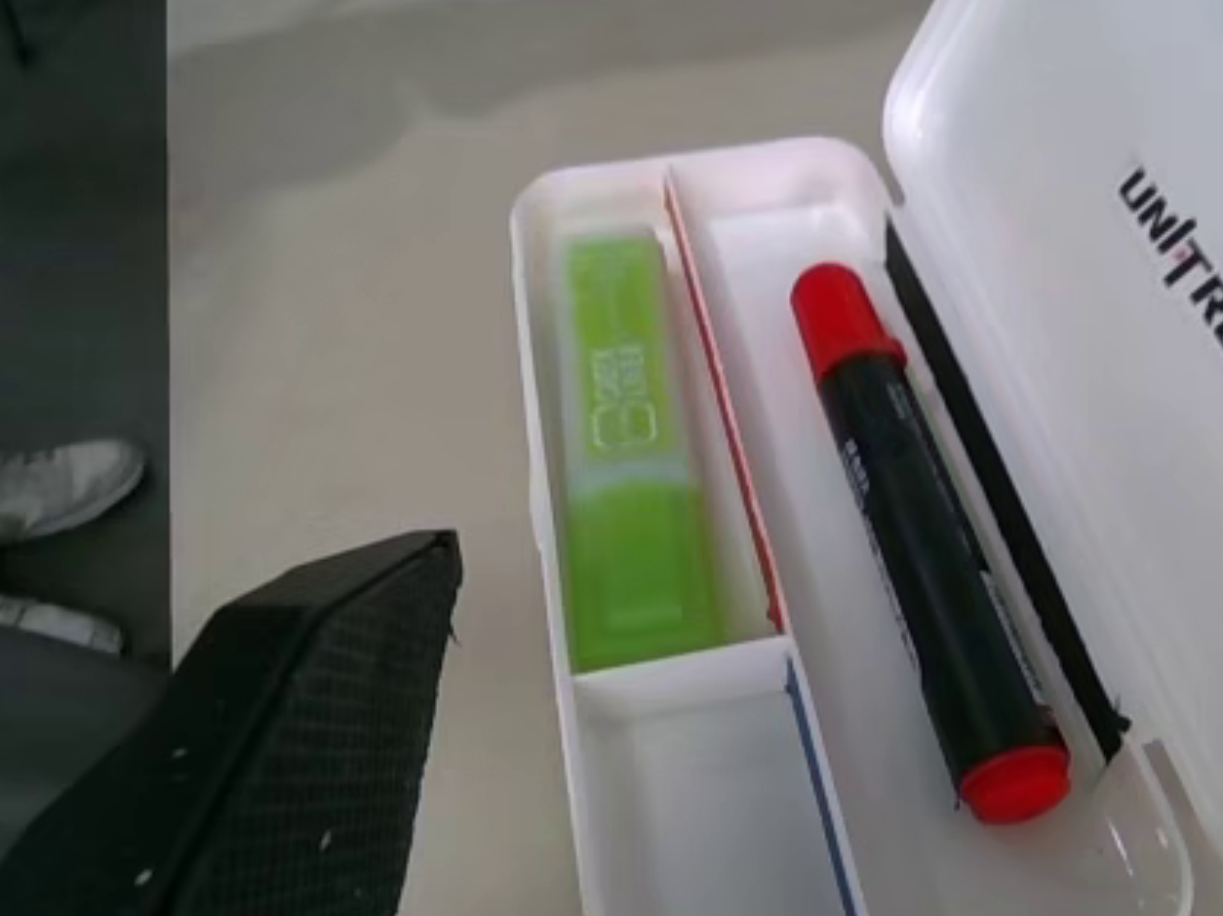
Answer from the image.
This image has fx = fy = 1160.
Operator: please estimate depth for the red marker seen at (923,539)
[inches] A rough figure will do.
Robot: 8 inches
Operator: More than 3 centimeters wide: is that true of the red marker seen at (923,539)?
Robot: Nope
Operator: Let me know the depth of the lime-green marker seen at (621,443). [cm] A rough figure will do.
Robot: 22 centimeters
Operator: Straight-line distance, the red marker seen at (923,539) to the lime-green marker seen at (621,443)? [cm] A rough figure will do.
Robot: 6 centimeters
